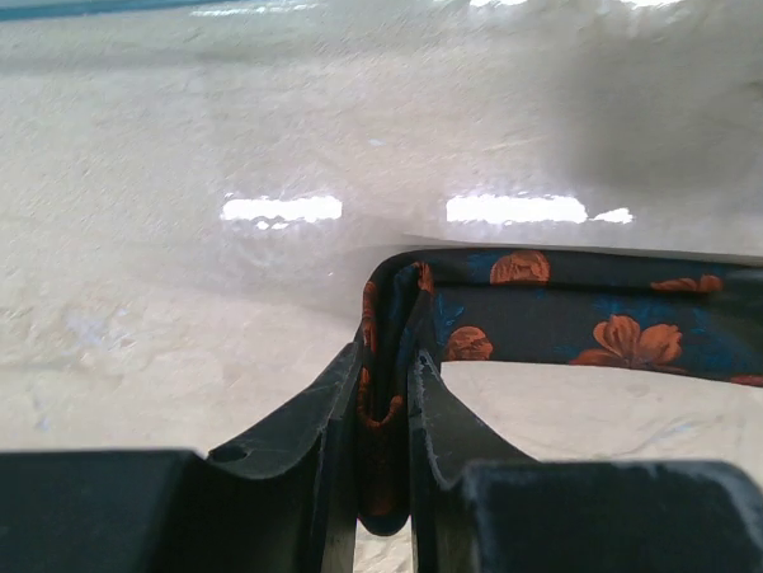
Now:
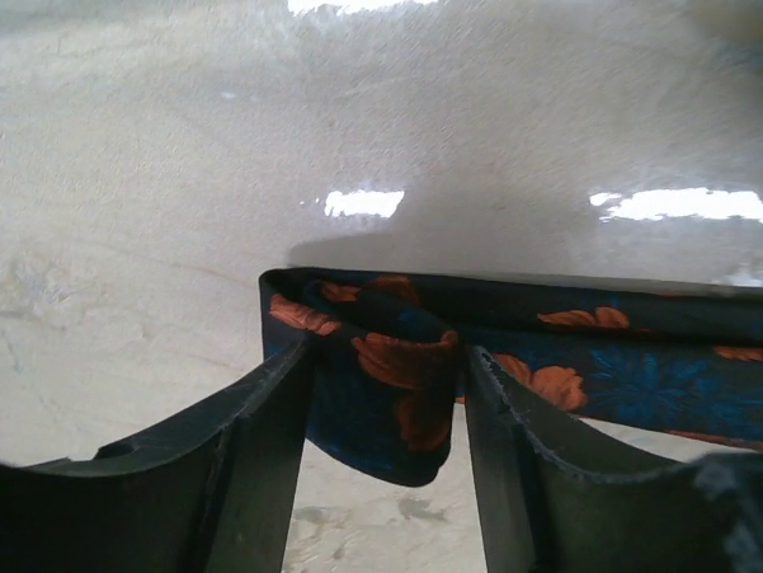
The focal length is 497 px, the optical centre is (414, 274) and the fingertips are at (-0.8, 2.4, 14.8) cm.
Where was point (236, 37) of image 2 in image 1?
[397, 89]
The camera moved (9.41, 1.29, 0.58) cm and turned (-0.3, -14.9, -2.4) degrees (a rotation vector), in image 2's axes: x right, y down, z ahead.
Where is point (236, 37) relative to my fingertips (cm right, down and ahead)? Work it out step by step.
Same point in image 1: (397, 89)
Lens distortion: small
Corrected for the turn = (397, 89) rotated by (0.3, 14.9, 2.4) degrees = (536, 83)
Parallax in x = 536 − 236 = 300 px
Pixels from centre = 536 − 414 = 122 px
Depth = (focal length × move right − pixels from centre × move ahead) ÷ parallax = (497 × 9.41 − 122 × 0.58) ÷ 300 = (4676.77 − 70.76) ÷ 300 = 4606.01 ÷ 300 = 15.4 cm
Right of the camera = (x − centre x) × depth ÷ focal length = (236 − 414) × 15.4 ÷ 497 = -5.5 cm
Down from the camera = (y − centre y) × depth ÷ focal length = (37 − 274) × 15.4 ÷ 497 = -7.3 cm
Offset = (right, down, depth) − fingertips = (-5.5, -7.3, 15.4) − (-0.8, 2.4, 14.8) = (-4.7, -9.7, 0.6) cm
Would closing now pinch that exact spot? no
